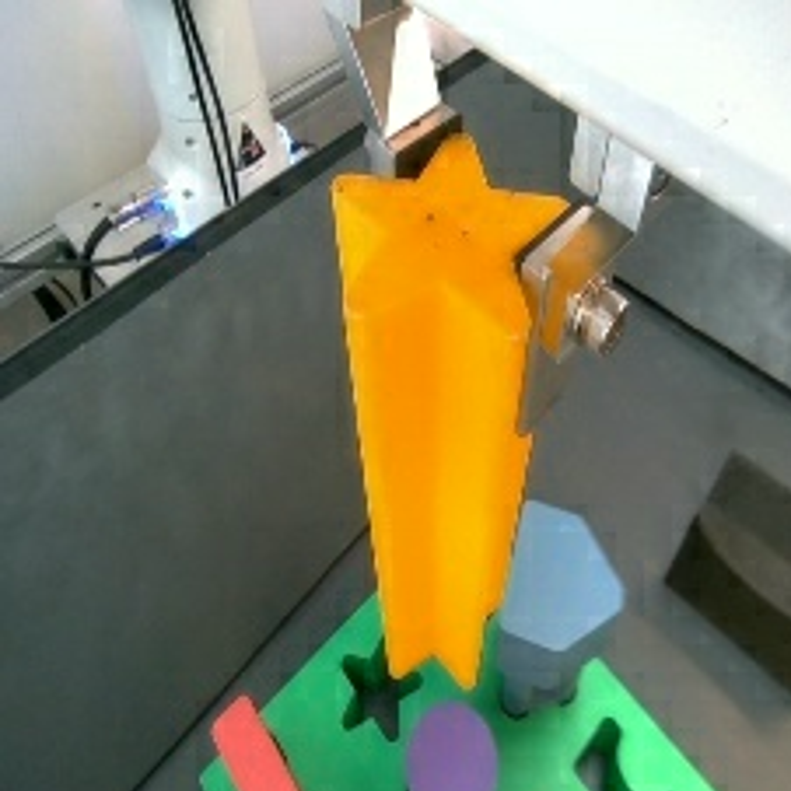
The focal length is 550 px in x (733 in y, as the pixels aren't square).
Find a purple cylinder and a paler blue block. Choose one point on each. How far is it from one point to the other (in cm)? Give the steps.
Purple cylinder: at (453, 754), depth ≈ 29.5 cm
Paler blue block: at (561, 600), depth ≈ 28.2 cm
Difference across the image ≈ 8.6 cm
Depth difference = 29.5 − 28.2 = 1.3 cm
Straight-line distance = √(difference across the image² + depth difference²) = √(8.6² + 1.3²) = 8.7 cm
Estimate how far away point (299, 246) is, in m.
0.442
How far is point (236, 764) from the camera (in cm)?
29.3
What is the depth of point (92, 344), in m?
0.362
